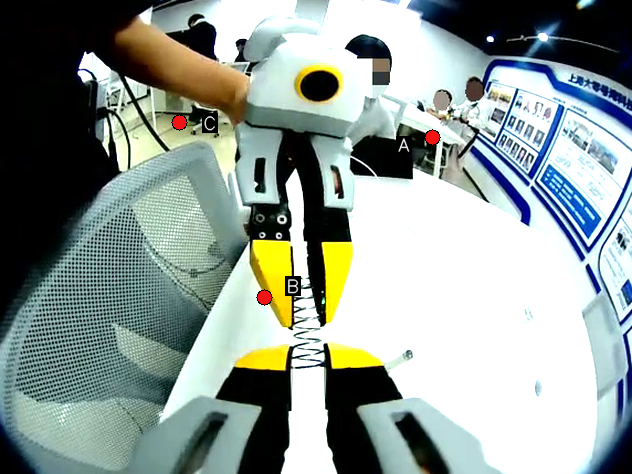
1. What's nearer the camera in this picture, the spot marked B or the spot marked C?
the spot marked B
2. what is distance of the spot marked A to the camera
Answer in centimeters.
196.5 cm
